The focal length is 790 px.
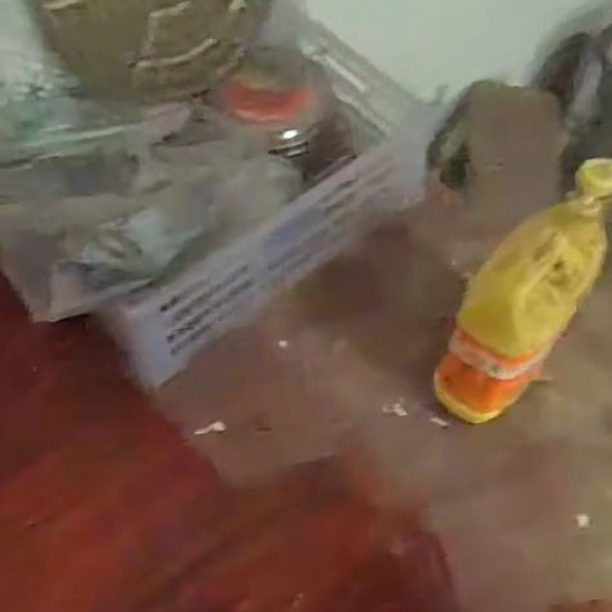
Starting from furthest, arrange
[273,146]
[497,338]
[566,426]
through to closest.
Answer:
[273,146]
[566,426]
[497,338]

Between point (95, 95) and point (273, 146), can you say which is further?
point (273, 146)

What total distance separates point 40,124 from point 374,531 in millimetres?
512

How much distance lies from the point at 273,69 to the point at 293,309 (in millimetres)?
267

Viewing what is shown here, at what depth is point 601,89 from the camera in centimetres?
146.5

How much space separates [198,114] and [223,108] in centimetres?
2.8

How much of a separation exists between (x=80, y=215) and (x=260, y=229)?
0.167m

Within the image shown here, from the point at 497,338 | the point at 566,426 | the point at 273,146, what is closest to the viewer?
the point at 497,338

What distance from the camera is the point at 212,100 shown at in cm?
86.8

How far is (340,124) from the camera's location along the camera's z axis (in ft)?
2.961

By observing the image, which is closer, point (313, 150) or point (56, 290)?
point (56, 290)

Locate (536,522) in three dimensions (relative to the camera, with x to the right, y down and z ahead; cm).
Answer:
(22.5, 21.3, 76.9)

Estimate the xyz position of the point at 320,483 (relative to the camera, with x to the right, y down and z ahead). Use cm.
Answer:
(1.3, 17.2, 75.3)

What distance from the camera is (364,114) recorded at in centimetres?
90.3

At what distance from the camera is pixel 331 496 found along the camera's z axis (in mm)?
748

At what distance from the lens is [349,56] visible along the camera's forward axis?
2.915ft

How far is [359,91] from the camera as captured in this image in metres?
0.897

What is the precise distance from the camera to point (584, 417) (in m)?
0.784

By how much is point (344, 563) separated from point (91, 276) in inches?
13.53

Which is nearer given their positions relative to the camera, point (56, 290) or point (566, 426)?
point (56, 290)

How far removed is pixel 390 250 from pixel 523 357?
0.228m

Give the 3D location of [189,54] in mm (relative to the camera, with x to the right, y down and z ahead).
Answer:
(-123, -260, 840)

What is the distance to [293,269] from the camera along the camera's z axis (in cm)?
83.6
